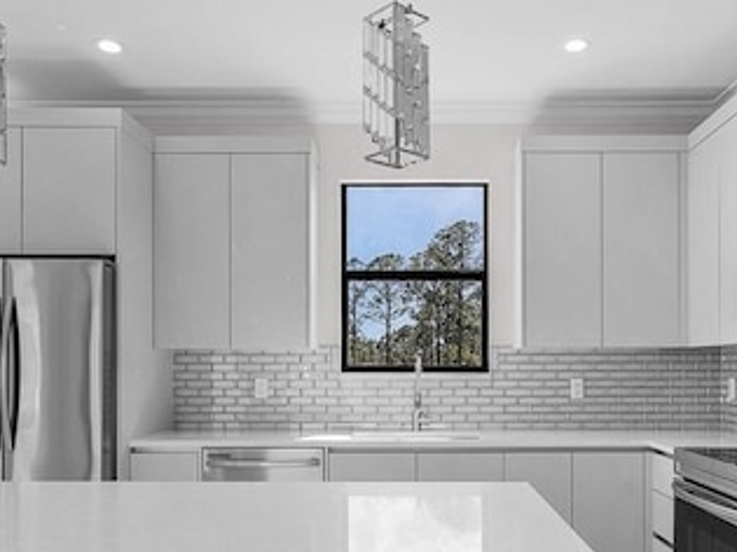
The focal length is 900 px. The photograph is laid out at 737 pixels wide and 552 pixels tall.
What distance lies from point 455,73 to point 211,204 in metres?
1.36

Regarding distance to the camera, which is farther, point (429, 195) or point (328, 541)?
point (429, 195)

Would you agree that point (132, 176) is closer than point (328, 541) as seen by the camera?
No

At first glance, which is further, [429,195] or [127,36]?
[429,195]

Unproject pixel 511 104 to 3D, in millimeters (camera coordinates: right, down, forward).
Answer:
(746, -886, 4805)

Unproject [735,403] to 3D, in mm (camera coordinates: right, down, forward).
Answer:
(1888, 657, 4566)

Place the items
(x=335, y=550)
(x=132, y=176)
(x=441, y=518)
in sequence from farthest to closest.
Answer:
(x=132, y=176) > (x=441, y=518) > (x=335, y=550)

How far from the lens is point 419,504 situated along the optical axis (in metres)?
2.17

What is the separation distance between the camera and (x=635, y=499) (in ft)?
13.4

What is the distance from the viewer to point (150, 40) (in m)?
4.00

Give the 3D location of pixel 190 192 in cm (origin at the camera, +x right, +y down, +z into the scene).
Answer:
(-89, -41, 462)

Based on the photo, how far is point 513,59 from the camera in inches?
165

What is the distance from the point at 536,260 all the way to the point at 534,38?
112 cm

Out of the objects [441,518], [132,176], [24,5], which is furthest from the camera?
[132,176]

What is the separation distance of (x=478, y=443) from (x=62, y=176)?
7.45 feet

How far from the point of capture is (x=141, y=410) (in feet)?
14.2

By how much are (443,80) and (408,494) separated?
8.65 ft

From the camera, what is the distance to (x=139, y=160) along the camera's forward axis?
446 centimetres

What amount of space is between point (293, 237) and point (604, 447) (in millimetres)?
1830

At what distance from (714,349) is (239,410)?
2.58 m

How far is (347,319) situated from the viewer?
4.90 metres

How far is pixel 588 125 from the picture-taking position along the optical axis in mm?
4902

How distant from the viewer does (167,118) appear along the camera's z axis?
16.3ft
